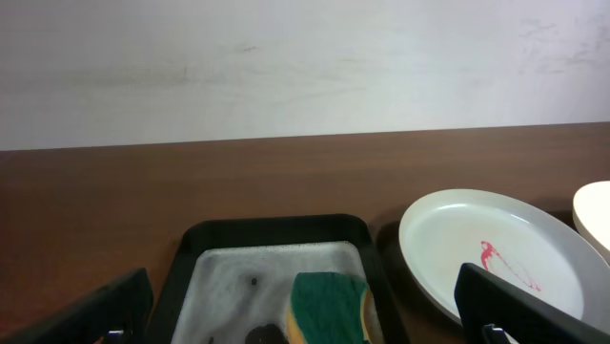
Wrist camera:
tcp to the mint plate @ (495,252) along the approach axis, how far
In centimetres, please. About 18.5 centimetres along the axis.
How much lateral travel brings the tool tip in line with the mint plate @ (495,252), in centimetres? That's 20.2 centimetres right.
